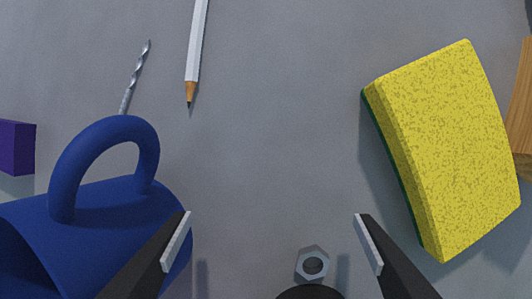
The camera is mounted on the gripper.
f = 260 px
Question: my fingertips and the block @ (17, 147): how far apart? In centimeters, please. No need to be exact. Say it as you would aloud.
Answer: nineteen centimetres

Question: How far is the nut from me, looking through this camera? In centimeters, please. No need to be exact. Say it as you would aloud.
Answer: thirteen centimetres

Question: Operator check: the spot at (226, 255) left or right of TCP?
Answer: left

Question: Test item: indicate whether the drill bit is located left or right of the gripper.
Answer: left

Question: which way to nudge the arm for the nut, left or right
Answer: right

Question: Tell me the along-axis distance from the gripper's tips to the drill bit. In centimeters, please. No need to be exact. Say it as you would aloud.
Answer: four centimetres

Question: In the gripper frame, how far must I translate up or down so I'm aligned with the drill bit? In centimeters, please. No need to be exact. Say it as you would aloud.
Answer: up by six centimetres

